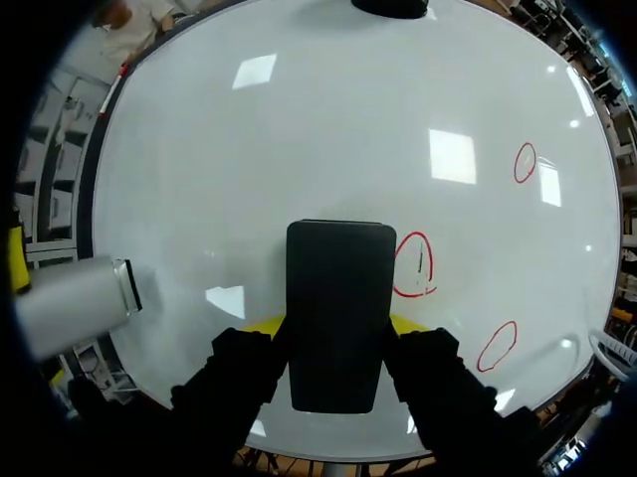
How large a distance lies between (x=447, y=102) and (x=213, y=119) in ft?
0.580

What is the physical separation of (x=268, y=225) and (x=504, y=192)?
0.165 m

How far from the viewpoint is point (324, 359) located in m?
0.095

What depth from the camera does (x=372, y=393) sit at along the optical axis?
0.089 m

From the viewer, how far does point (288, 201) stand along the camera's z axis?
124mm

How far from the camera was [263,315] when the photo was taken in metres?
0.130

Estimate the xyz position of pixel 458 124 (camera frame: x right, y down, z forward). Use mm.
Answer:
(89, -80, 110)

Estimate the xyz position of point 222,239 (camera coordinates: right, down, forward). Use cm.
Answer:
(-7.4, 0.0, 13.0)

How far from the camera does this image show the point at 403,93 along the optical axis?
0.113 m

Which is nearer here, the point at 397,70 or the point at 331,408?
the point at 331,408

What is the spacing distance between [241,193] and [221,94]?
0.311 ft

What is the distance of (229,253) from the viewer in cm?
13.0

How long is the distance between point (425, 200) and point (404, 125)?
50 millimetres

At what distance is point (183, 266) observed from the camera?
135 mm

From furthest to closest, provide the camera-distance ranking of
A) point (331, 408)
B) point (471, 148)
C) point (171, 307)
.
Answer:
point (171, 307) → point (471, 148) → point (331, 408)

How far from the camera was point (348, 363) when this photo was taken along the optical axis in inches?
3.69
